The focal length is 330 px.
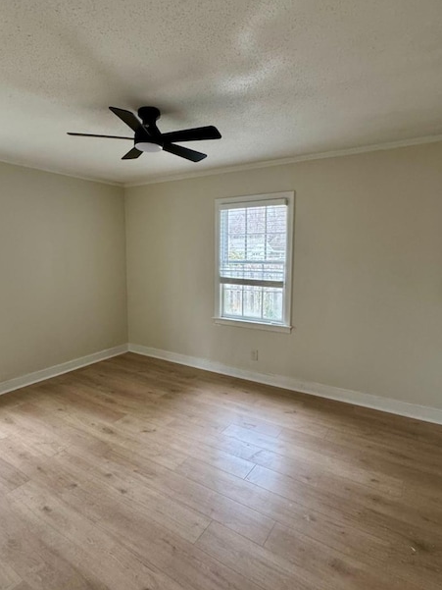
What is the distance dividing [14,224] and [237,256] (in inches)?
102

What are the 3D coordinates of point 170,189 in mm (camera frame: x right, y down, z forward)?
(-709, -1436, 4404)

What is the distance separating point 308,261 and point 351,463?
1.95 meters

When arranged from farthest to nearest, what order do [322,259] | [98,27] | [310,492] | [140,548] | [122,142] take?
1. [322,259]
2. [122,142]
3. [310,492]
4. [140,548]
5. [98,27]

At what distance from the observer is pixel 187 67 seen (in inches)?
69.2

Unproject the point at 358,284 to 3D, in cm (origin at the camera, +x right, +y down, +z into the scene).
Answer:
(137, -11, 339)

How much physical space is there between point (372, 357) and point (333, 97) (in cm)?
240

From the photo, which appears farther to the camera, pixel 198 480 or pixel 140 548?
pixel 198 480

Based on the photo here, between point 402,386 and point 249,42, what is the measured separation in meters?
3.15

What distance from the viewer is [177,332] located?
183 inches

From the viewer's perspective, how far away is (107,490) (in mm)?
2170

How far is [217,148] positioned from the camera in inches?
126

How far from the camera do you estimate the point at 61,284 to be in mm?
4125

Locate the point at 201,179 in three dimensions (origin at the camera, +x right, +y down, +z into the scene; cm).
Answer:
(-26, -149, 415)

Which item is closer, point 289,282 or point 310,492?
point 310,492

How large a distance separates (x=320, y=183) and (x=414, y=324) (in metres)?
1.65

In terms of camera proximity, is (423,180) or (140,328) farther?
(140,328)

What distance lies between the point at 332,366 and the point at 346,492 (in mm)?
1506

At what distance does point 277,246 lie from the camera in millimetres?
3779

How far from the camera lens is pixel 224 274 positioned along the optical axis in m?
4.14

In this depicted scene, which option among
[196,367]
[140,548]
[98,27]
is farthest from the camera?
[196,367]

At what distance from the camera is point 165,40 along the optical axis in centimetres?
153

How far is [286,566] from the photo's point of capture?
1705 mm
